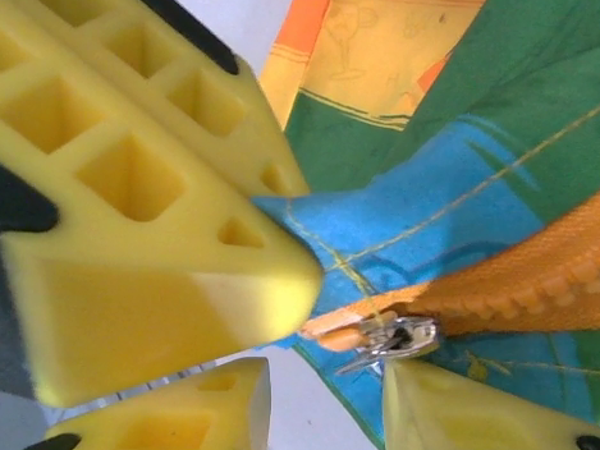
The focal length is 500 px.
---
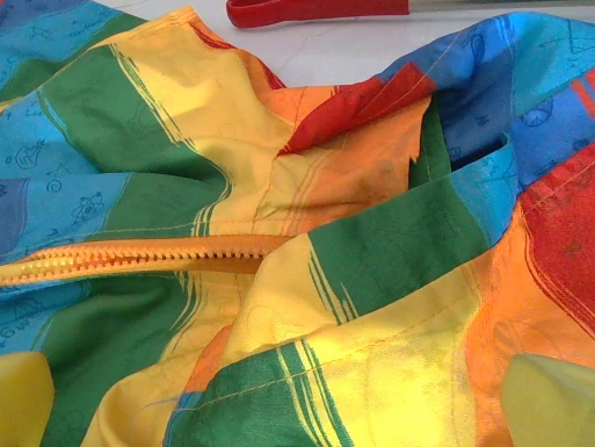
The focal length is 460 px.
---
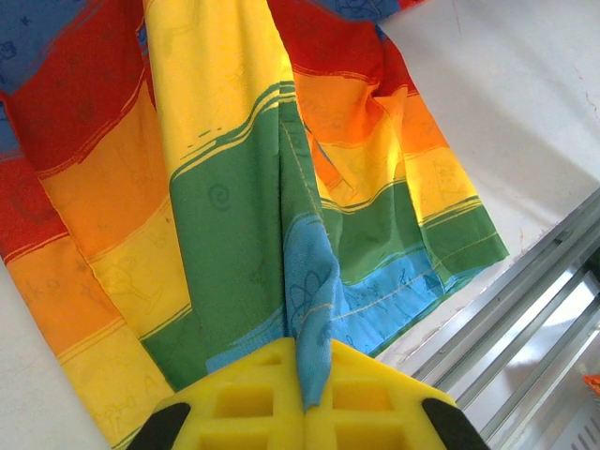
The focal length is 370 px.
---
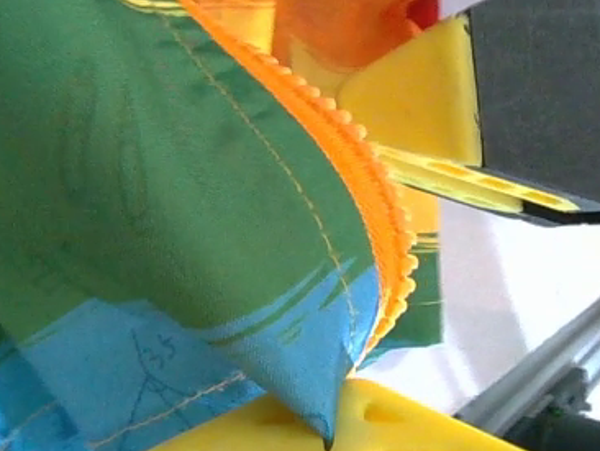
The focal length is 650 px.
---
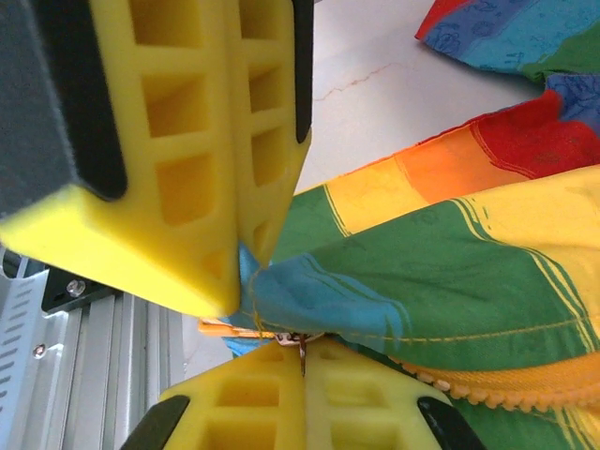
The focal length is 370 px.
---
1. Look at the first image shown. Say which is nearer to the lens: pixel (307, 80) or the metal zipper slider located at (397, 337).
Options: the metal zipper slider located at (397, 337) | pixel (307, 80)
the metal zipper slider located at (397, 337)
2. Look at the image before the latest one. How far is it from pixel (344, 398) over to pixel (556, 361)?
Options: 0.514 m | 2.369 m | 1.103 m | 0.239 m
0.514 m
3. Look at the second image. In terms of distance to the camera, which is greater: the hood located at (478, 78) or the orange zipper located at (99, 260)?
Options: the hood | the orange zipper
the hood
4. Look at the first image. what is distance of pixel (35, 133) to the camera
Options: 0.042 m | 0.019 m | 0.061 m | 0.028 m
0.061 m
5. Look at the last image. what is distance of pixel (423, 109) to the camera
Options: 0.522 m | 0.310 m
0.310 m
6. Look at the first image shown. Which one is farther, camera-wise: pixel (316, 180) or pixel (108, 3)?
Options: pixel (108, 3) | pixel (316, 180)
pixel (316, 180)
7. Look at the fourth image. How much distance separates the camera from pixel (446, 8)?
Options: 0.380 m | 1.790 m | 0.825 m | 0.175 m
0.380 m
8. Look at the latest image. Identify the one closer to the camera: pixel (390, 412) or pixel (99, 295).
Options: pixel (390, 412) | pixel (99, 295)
pixel (390, 412)
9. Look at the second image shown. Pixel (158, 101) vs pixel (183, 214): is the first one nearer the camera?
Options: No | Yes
No
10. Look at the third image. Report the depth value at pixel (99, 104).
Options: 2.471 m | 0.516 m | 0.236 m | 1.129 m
0.236 m
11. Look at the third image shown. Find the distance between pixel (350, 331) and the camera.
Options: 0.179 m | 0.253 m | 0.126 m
0.253 m
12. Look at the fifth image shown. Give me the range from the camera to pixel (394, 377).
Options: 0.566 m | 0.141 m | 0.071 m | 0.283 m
0.071 m
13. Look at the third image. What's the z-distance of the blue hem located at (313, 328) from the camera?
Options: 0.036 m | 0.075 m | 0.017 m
0.075 m
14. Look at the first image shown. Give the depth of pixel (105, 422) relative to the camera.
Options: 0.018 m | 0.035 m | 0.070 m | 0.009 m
0.070 m
